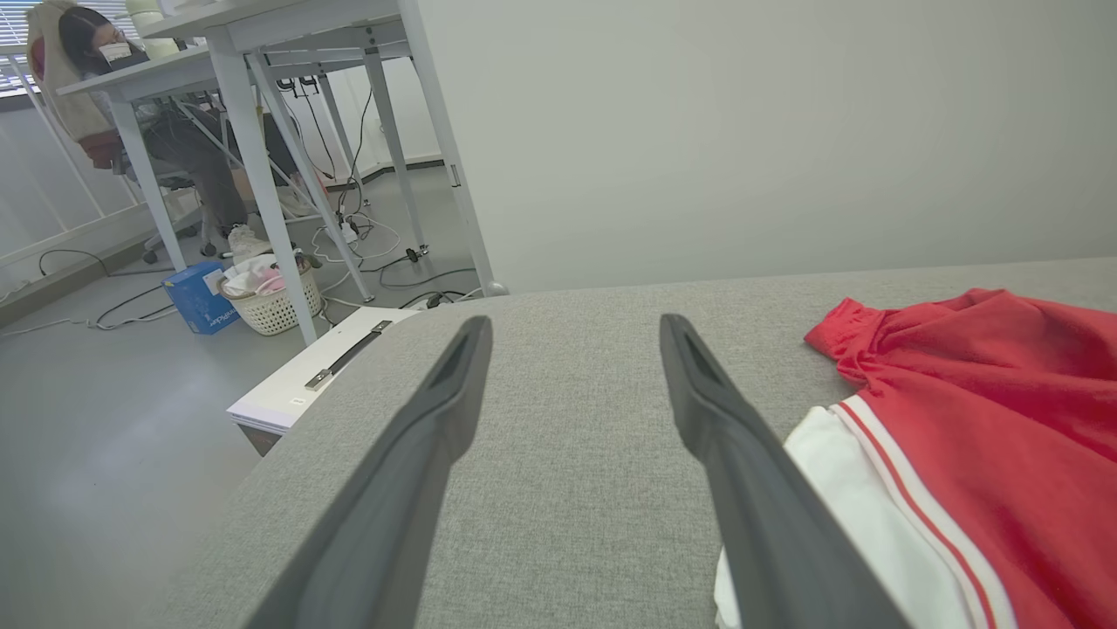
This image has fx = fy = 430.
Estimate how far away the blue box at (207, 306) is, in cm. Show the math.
Actual size ≈ 21.5 cm
Endpoints: (188, 267), (219, 330)
Apparent size = √((219 − 188)² + (330 − 267)²) = 70 px
Distance from the camera = focal length × actual size / apparent size = 430 × 21.5 / 70 = 132.1 cm
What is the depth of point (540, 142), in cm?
60.9
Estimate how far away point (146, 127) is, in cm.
166.3
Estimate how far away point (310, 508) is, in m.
0.271
